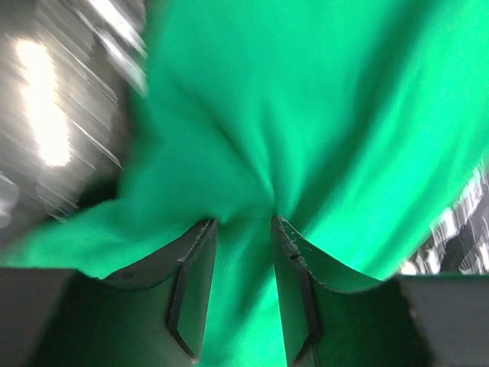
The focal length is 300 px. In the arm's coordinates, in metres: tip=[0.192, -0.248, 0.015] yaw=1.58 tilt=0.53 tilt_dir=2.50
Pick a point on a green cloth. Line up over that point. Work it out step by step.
Green cloth: pixel (330, 115)
Going straight down, the gripper lands at: (237, 218)
Error right in the picture ≈ 0.049 m
Error up in the picture ≈ 0.050 m
Picture right, in the arm's axes = (cos(yaw), sin(yaw)) = (cos(1.58), sin(1.58)) = (-0.009, 1.000)
Picture up, in the arm's axes = (-sin(yaw), cos(yaw)) = (-1.000, -0.009)
Move = error right × picture right + error up × picture up = 0.049 × (-0.009, 1.000) + 0.050 × (-1.000, -0.009) = (-0.050, 0.049) m
Goal = tip + move = (0.192, -0.248) + (-0.050, 0.049) = (0.142, -0.199) m
Length of the move = √((-0.050)² + 0.049²) = 0.070 m
Lined up before moving (within 0.02 m)? 0.070 ≥ 0.02, so no
